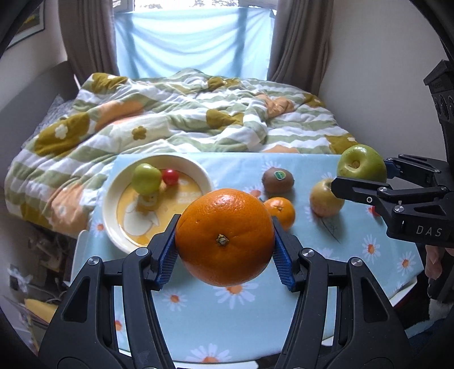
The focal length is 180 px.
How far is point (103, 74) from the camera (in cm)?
75.8
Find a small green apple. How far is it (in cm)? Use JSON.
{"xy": [147, 179], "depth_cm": 27.0}
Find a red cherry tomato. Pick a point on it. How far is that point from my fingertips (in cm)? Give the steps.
Where the fingertips would meet: at (225, 219), depth ≈ 13.1 cm
Red cherry tomato: at (170, 176), depth ≈ 30.0 cm
Ahead = object depth - fingertip depth = 30.0 - 13.1 = 16.9 cm
Right of the fingertips ≈ -9.7 cm
Down from the fingertips ≈ -2.9 cm
Total distance = √(ahead² + right² + down²) = √(16.9² + (-9.7)² + (-2.9)²) = 19.7 cm
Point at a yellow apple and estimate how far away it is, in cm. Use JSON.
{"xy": [325, 199], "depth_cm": 26.7}
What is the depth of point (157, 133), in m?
0.68
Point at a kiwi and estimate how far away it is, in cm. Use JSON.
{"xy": [277, 179], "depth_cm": 30.5}
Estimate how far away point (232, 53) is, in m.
1.22
